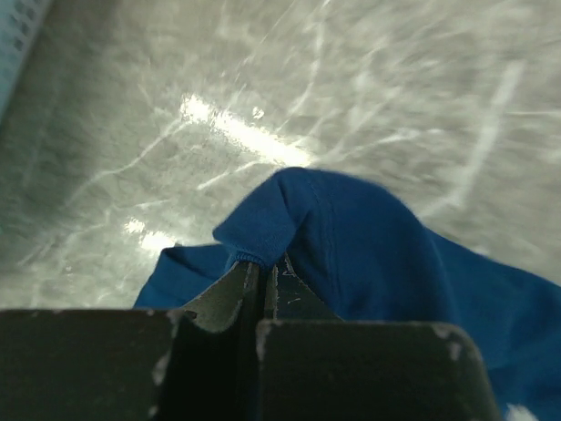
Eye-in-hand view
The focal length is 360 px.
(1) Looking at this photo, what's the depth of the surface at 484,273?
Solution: 23.1 cm
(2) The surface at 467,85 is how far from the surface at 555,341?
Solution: 17.3 cm
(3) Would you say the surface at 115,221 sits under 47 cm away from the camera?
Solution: yes
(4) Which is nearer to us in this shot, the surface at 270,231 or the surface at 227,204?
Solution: the surface at 270,231
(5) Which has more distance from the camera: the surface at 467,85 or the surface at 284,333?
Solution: the surface at 467,85
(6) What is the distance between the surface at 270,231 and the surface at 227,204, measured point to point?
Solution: 11.3 cm
